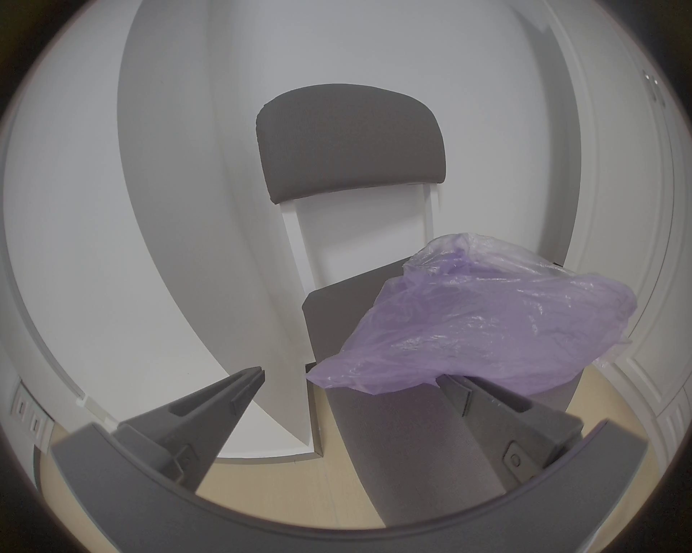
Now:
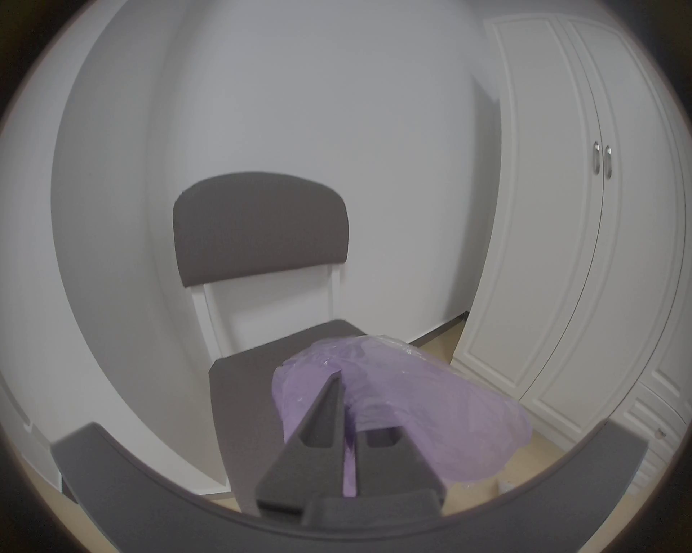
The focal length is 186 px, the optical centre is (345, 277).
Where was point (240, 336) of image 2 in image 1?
[329, 273]
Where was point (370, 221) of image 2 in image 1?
[460, 141]
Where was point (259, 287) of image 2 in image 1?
[350, 215]
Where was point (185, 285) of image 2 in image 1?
[274, 202]
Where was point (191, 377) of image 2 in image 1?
[276, 322]
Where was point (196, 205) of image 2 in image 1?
[282, 113]
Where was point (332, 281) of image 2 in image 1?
[430, 204]
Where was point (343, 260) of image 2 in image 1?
[441, 179]
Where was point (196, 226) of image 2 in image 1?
[284, 133]
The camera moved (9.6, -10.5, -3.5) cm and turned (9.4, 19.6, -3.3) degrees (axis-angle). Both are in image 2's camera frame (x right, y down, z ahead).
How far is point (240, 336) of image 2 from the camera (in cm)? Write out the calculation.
Match in image 1: (329, 273)
Lens distortion: too large to triangulate
Estimated depth ≈ 47.1 cm
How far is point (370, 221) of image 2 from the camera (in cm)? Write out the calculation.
Match in image 1: (460, 141)
Lens distortion: too large to triangulate
Estimated depth ≈ 55.7 cm
